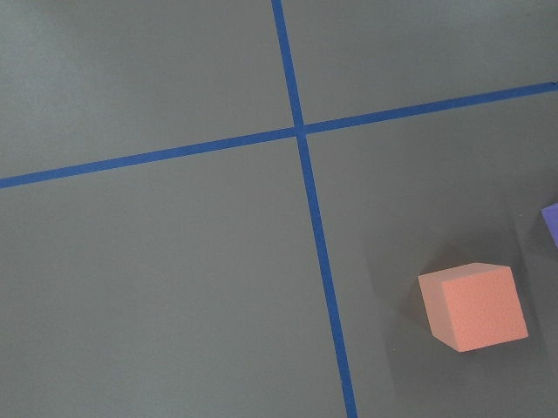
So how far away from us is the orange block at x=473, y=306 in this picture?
Approx. 335 mm.
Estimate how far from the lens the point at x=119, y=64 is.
Approx. 424 mm.
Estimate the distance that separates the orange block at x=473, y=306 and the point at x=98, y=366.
Approx. 358 mm.
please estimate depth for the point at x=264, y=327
Approx. 404 mm.
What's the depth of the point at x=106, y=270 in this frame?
Approx. 411 mm.
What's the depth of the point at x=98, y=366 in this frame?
Approx. 405 mm.
